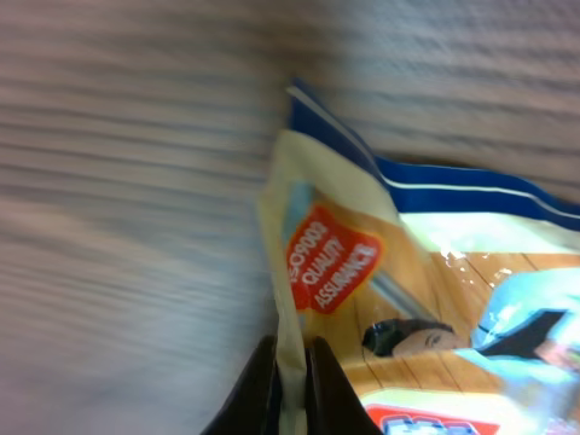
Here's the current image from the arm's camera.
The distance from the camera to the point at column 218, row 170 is 12.2 centimetres.
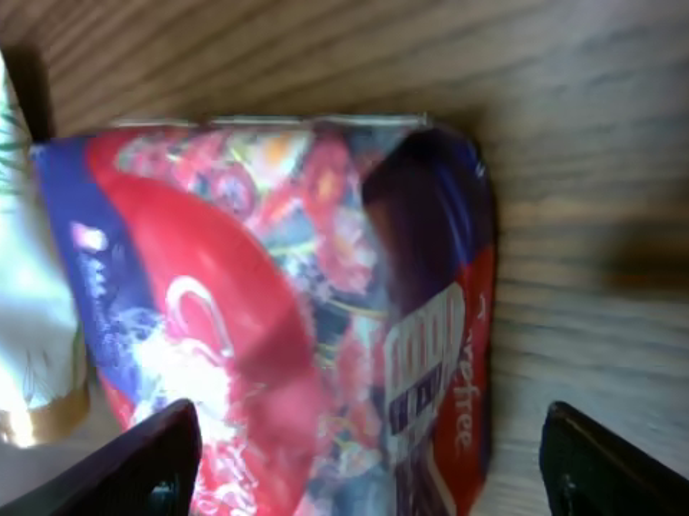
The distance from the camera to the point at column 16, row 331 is 24.7 centimetres.
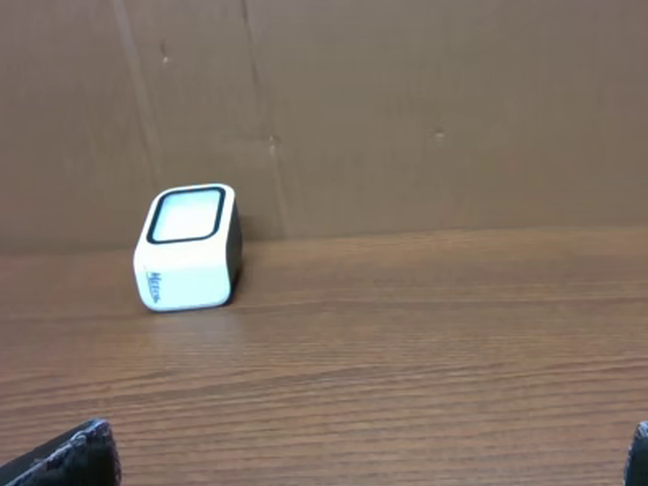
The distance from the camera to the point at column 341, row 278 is 54.5 centimetres.
